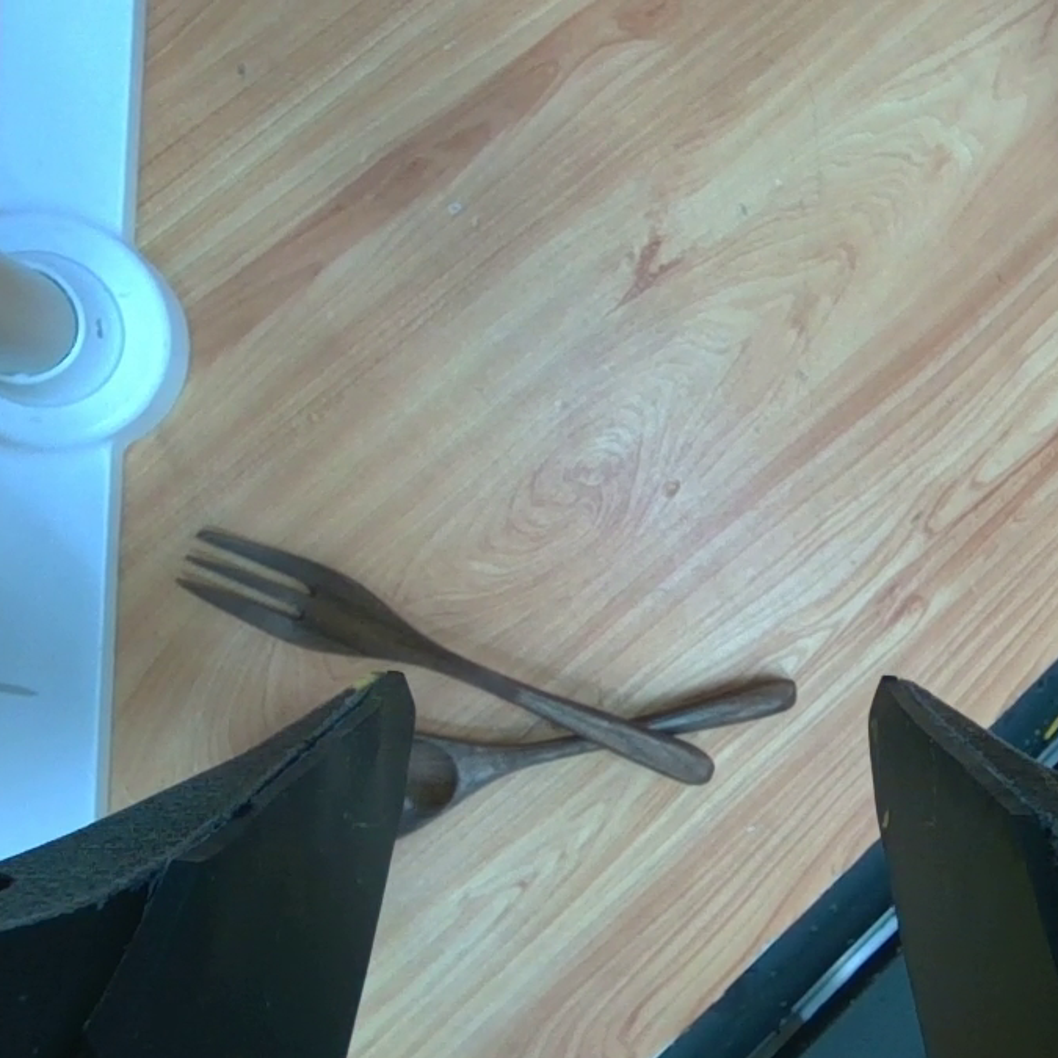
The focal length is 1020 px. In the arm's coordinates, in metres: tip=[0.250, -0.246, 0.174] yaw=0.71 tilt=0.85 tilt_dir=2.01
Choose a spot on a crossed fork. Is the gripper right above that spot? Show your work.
Crossed fork: pixel (334, 618)
Spot straight below the gripper: (482, 601)
Gap right in the image ≈ -0.042 m
Gap up in the image ≈ -0.003 m
Image right, in the arm's axes = (cos(yaw), sin(yaw)) = (cos(0.71), sin(0.71)) = (0.758, 0.652)
Image up, in the arm's axes = (-sin(yaw), cos(yaw)) = (-0.652, 0.758)
Move = gap right × image right + gap up × image up = -0.042 × (0.758, 0.652) + (-0.003) × (-0.652, 0.758) = (-0.030, -0.030) m
Target = tip + move = (0.250, -0.246) + (-0.030, -0.030) = (0.220, -0.276) m
Distance to move = √((-0.030)² + (-0.030)²) = 0.042 m
Lined up (within 0.02 m)? 0.042 ≥ 0.02, so no
